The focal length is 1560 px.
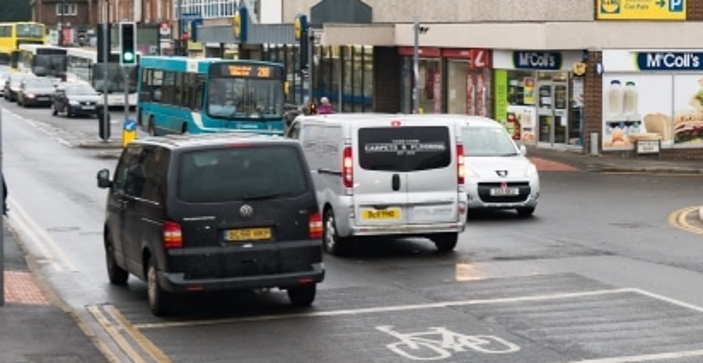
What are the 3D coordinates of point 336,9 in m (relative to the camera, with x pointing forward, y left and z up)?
(58.65, 0.53, 6.45)

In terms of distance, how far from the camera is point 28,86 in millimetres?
76198

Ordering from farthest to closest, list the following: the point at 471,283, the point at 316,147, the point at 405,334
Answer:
the point at 316,147 → the point at 471,283 → the point at 405,334

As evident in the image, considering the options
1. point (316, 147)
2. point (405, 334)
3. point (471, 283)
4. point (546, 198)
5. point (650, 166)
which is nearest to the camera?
point (405, 334)

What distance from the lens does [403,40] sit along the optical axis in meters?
56.5

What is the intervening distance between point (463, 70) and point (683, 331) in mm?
38927

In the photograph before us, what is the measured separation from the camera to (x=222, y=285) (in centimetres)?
1632

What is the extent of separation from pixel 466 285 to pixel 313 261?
9.11ft

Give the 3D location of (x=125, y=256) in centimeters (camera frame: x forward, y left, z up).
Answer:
(1832, 259, -86)

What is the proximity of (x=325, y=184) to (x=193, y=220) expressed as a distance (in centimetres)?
592

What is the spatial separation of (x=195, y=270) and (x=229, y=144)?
1370 mm

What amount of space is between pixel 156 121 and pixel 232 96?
644cm

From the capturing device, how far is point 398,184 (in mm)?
21314

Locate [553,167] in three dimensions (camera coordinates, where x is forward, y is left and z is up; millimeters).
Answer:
(40601, -5281, 355)

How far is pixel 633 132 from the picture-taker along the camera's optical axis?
146ft

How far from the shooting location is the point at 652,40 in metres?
44.6

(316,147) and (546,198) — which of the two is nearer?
(316,147)

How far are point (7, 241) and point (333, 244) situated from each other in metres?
5.21

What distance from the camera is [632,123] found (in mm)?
44529

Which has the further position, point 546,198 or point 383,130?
point 546,198

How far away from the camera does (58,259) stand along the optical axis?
2190 cm

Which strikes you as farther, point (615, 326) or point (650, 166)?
point (650, 166)

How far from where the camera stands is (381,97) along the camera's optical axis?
2418 inches
